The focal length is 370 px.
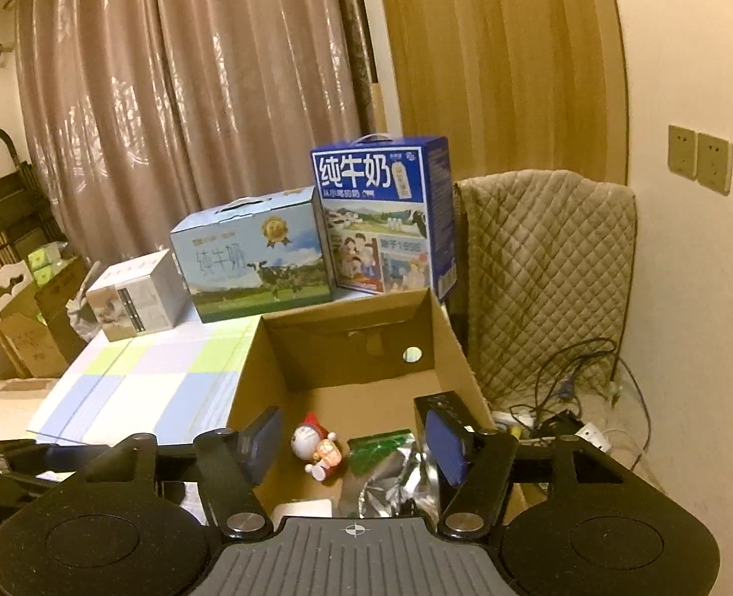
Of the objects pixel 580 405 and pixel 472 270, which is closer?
pixel 472 270

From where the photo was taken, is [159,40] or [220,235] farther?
[159,40]

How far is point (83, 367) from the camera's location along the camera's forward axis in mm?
619

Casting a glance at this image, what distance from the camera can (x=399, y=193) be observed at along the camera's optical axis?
1.856 ft

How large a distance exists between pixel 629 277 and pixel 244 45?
1552mm

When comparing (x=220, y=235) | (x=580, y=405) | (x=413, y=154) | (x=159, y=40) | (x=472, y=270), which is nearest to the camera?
(x=413, y=154)

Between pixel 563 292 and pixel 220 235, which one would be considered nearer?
pixel 220 235

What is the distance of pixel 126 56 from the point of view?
1.143m

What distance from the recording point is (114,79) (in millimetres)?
1198

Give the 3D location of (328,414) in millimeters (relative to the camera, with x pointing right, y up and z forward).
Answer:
(-48, -148, 458)

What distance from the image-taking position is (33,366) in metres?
1.029

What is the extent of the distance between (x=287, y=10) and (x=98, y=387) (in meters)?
1.440

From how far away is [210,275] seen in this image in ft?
2.146

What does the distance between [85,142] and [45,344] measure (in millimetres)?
1013

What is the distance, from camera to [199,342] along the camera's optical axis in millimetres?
648

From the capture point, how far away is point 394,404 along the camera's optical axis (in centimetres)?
46.0

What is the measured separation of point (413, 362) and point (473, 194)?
1.097ft

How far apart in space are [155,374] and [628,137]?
3.474ft

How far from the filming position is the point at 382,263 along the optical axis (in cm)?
65.6

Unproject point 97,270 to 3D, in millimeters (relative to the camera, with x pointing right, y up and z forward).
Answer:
(-1035, 126, 1172)

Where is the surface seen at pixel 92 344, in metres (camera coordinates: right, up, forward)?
(-0.641, -0.096, 0.698)

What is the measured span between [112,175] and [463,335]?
67.40 inches

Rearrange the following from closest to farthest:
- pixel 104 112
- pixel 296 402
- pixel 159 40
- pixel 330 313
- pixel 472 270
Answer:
1. pixel 330 313
2. pixel 296 402
3. pixel 472 270
4. pixel 159 40
5. pixel 104 112
